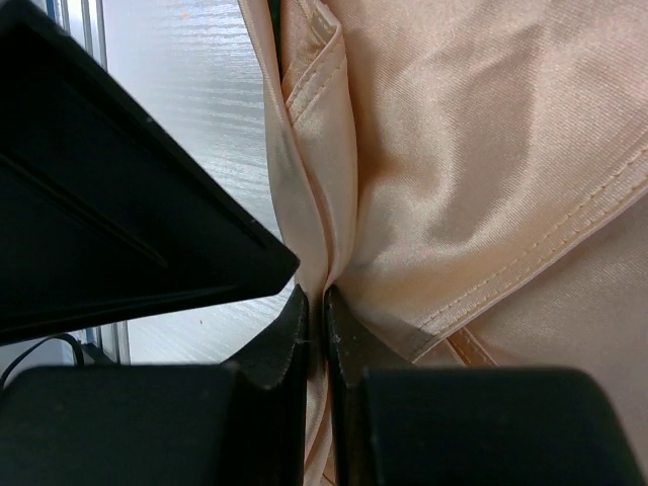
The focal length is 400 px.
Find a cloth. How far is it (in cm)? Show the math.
Location: (456, 142)
Edge pixels: (281, 232), (639, 232)
Apparent size = 639 − 281 = 358 px
True size ≈ 10.0 cm
Distance from the camera = focal length × true size / apparent size = 400 × 10.0 / 358 = 11.2 cm
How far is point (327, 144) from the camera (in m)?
0.126
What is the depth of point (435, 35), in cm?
10.8
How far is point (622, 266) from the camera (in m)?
0.092
